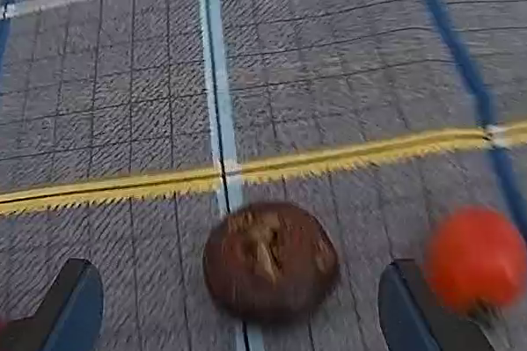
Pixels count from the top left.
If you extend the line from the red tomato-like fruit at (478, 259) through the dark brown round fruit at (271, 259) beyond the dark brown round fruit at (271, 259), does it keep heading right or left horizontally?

left

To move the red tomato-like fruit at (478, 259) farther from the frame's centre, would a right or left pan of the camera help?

left

